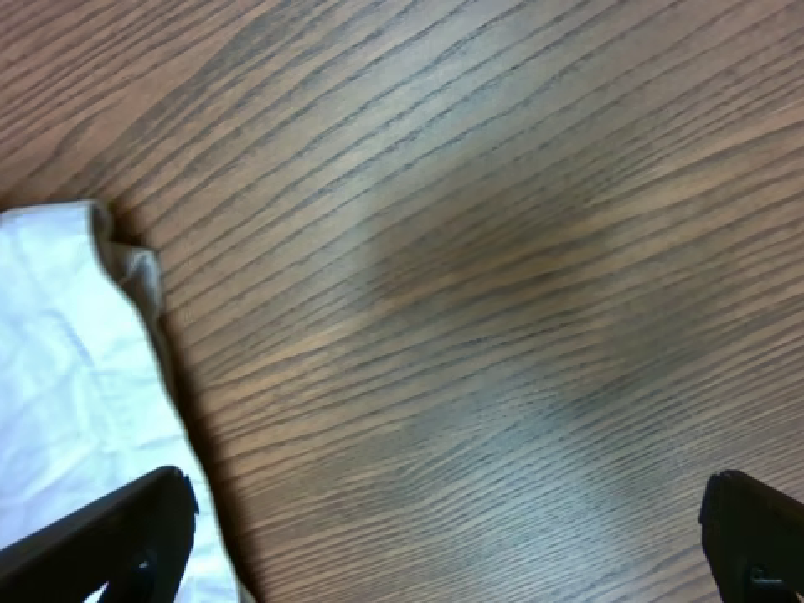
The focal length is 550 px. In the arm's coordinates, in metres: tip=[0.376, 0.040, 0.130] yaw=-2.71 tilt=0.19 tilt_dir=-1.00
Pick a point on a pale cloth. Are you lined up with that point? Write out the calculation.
Pale cloth: pixel (47, 421)
Where the gripper would land: (458, 303)
Gap right in the image ≈ -0.192 m
Gap up in the image ≈ -0.059 m
Image right, in the arm's axes = (cos(yaw), sin(yaw)) = (cos(-2.71), sin(-2.71)) = (-0.908, -0.418)
Image up, in the arm's axes = (-sin(yaw), cos(yaw)) = (0.418, -0.908)
Move = gap right · image right + gap up · image up = -0.192 · (-0.908, -0.418) + (-0.059) · (0.418, -0.908) = (0.150, 0.134) m
Goal = tip + move = (0.376, 0.040) + (0.150, 0.134) = (0.526, 0.174) m
Length of the move = √(0.150² + 0.134²) = 0.201 m
Lined up (within 0.02 m)? 0.201 ≥ 0.02, so no
